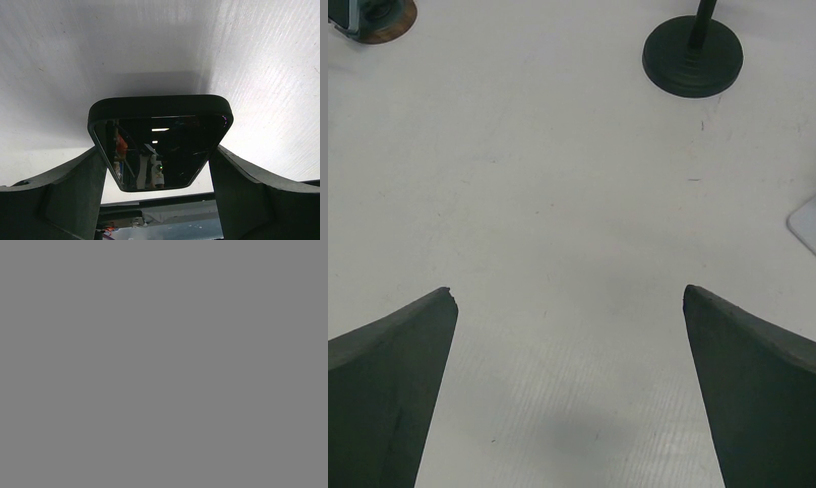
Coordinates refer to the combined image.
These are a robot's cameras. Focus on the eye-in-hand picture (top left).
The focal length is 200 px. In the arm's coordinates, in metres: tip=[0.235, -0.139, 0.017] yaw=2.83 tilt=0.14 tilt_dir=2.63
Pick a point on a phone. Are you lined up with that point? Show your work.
Phone: pixel (159, 108)
Where the gripper would land: (158, 145)
Gap right in the picture ≈ -0.001 m
Gap up in the picture ≈ 0.058 m
Picture right, in the arm's axes = (cos(yaw), sin(yaw)) = (cos(2.83), sin(2.83)) = (-0.952, 0.307)
Picture up, in the arm's axes = (-sin(yaw), cos(yaw)) = (-0.307, -0.952)
Move = gap right * picture right + gap up * picture up = -0.001 * (-0.952, 0.307) + 0.058 * (-0.307, -0.952) = (-0.017, -0.056) m
Target = tip + move = (0.235, -0.139) + (-0.017, -0.056) = (0.218, -0.195) m
Distance to move = sqrt((-0.017)^2 + (-0.056)^2) = 0.059 m
Lined up (within 0.02 m)? 0.059 >= 0.02, so no
